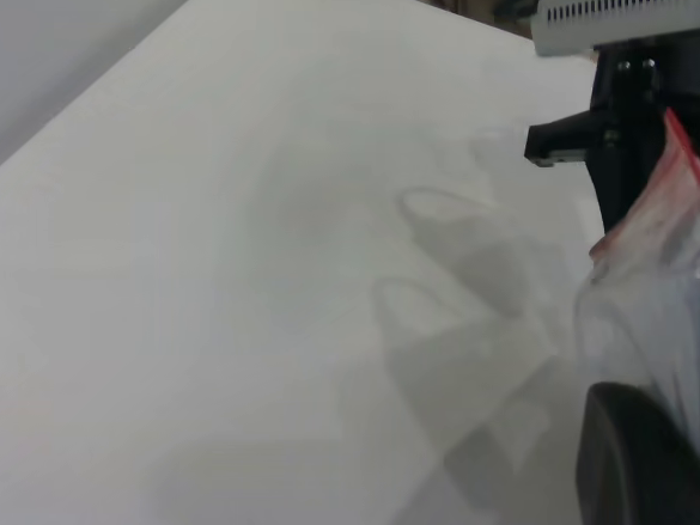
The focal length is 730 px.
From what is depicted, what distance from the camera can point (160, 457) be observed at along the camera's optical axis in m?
0.31

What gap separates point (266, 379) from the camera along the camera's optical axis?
35.3cm

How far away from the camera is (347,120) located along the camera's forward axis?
556 mm

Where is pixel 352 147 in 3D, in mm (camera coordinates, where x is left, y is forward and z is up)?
(-2, 528, 83)

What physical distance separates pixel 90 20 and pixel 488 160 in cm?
31.5

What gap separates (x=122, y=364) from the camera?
346mm

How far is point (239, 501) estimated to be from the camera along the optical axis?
11.89 inches

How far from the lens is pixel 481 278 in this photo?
44.6 centimetres

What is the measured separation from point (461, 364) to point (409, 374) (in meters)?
0.03

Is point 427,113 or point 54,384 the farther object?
point 427,113

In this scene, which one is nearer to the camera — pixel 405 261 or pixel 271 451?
pixel 271 451

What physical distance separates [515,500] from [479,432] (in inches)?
1.47

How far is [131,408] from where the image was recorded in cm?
32.7

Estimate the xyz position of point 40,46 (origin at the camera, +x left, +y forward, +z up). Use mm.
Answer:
(210, 509, 147)

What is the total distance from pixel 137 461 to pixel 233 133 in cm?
26.5

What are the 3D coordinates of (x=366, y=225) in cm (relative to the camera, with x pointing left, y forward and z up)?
(-1.1, 46.2, 2.4)

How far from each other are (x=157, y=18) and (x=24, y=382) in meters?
0.40

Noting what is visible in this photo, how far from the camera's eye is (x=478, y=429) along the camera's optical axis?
357 millimetres

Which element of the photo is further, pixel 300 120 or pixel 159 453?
pixel 300 120

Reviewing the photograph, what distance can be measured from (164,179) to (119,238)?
0.200 ft

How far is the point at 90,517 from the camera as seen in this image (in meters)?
0.29
